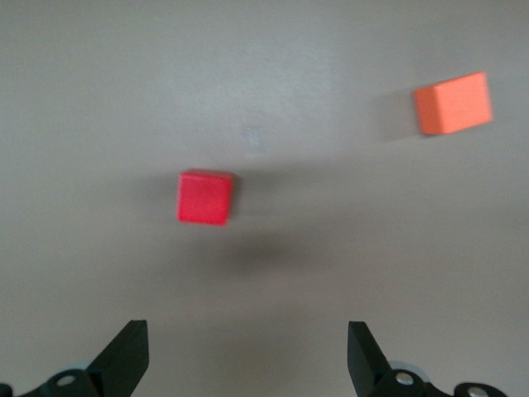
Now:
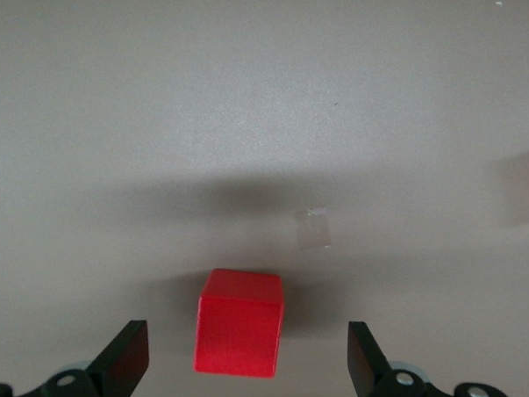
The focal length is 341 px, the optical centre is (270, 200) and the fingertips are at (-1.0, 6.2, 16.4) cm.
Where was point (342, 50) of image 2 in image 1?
[270, 23]
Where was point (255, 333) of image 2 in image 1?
[214, 196]
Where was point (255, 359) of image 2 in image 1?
[214, 212]
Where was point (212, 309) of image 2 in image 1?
[187, 182]
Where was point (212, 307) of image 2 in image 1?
[187, 181]
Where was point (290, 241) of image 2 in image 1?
[239, 150]
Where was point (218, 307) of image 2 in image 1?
[191, 181]
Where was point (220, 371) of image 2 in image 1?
[193, 220]
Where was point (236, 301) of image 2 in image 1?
[202, 177]
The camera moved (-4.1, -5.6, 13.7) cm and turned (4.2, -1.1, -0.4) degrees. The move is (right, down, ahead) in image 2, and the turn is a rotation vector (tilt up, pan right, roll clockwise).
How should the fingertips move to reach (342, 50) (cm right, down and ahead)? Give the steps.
Same point in image 1: (270, 23)
Lens distortion: small
Corrected for the turn = (270, 23) rotated by (-4.2, 1.1, 0.4) degrees = (278, 54)
Parallax in x = 278 - 342 = -64 px
Pixels from centre = 278 - 270 = 8 px
Depth = (focal length × move right - pixels from centre × move ahead) / parallax = (341 × (-4.1) - 8 × 13.7) / (-64) = (-1398.1 - 109.6) / (-64) = -1507.7 / (-64) = 23.6 cm
Right of the camera = (x - centre x) × depth / focal length = (342 - 270) × 23.6 / 341 = 5.0 cm
Down from the camera = (y - centre y) × depth / focal length = (50 - 200) × 23.6 / 341 = -10.4 cm
Offset = (right, down, depth) - fingertips = (5.0, -10.4, 23.6) - (-1.0, 6.2, 16.4) = (6.0, -16.6, 7.2) cm
Between the fingers? no
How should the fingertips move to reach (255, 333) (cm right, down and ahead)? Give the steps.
Same point in image 1: (214, 196)
Lens distortion: small
Corrected for the turn = (214, 196) rotated by (-4.2, 1.1, 0.4) degrees = (221, 221)
Parallax in y = 221 - 333 = -112 px
Pixels from centre = 221 - 200 = 21 px
Depth = (focal length × move down - pixels from centre × move ahead) / parallax = (341 × (-5.6) - 21 × 13.7) / (-112) = (-1909.6 - 287.7) / (-112) = -2197.3 / (-112) = 19.6 cm
Right of the camera = (x - centre x) × depth / focal length = (255 - 270) × 19.6 / 341 = -0.9 cm
Down from the camera = (y - centre y) × depth / focal length = (333 - 200) × 19.6 / 341 = 7.6 cm
Offset = (right, down, depth) - fingertips = (-0.9, 7.6, 19.6) - (-1.0, 6.2, 16.4) = (0.1, 1.4, 3.2) cm
Between the fingers? no
